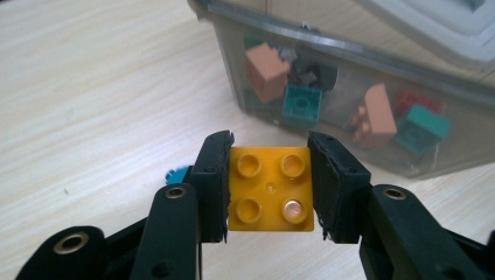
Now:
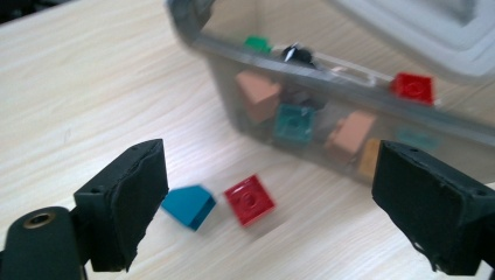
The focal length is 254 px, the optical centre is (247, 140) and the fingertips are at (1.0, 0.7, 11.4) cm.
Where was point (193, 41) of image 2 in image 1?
[207, 6]
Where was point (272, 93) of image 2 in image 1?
[283, 70]
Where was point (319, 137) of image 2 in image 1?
[325, 119]
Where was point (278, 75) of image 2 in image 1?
[296, 41]
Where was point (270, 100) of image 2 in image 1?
[281, 78]
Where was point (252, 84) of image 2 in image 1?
[263, 60]
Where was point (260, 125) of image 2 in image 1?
[269, 105]
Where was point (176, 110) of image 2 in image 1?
[182, 90]
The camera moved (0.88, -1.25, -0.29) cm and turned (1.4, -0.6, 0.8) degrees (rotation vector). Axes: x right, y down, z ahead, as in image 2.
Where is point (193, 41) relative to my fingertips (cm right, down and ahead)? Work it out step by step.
In image 1: (207, 6)
Lens distortion: small
Without the rotation = (207, 6) rotated by (-1.4, 0.6, -0.8) degrees = (208, 15)
Shift in y = 15 - 41 = -26 px
Pixels from centre = 15 - 140 = -125 px
Depth = (focal length * move down - pixels from centre * move ahead) / shift = (254 * (-1.25) - (-125) * (-0.29)) / (-26) = (-317.5 - 36.25) / (-26) = -353.75 / (-26) = 13.6 cm
Right of the camera = (x - centre x) * depth / focal length = (193 - 247) * 13.6 / 254 = -2.9 cm
Down from the camera = (y - centre y) * depth / focal length = (41 - 140) * 13.6 / 254 = -5.3 cm
Offset = (right, down, depth) - fingertips = (-2.9, -5.3, 13.6) - (1.0, 0.7, 11.4) = (-3.9, -6.0, 2.2) cm
Is that point where the fingertips would close? no
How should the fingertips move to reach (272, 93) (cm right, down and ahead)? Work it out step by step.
In image 1: (283, 70)
Lens distortion: small
Without the rotation = (283, 70) rotated by (-1.4, 0.6, -0.8) degrees = (285, 76)
Shift in y = 76 - 93 = -17 px
Pixels from centre = 76 - 140 = -64 px
Depth = (focal length * move down - pixels from centre * move ahead) / shift = (254 * (-1.25) - (-64) * (-0.29)) / (-17) = (-317.5 - 18.56) / (-17) = -336.06 / (-17) = 19.8 cm
Right of the camera = (x - centre x) * depth / focal length = (272 - 247) * 19.8 / 254 = 1.9 cm
Down from the camera = (y - centre y) * depth / focal length = (93 - 140) * 19.8 / 254 = -3.7 cm
Offset = (right, down, depth) - fingertips = (1.9, -3.7, 19.8) - (1.0, 0.7, 11.4) = (0.9, -4.4, 8.4) cm
Is that point where the fingertips would close? no
